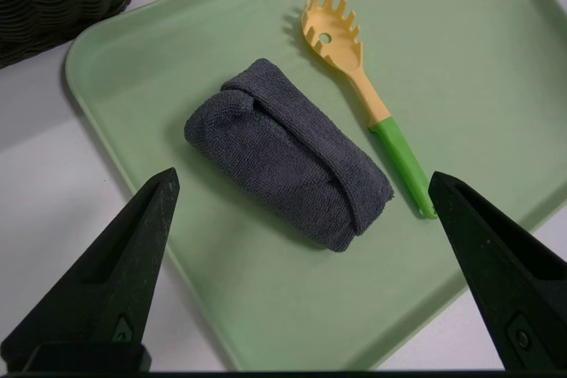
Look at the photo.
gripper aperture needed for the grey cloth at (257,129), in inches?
I'd say 2 inches.
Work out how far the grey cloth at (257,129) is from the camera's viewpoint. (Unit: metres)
Somewhere near 0.18 metres.
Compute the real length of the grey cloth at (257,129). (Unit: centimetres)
It's about 11 centimetres long.
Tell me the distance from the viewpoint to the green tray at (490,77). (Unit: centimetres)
About 27 centimetres.
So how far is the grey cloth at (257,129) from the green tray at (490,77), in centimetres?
It comes to 22 centimetres.
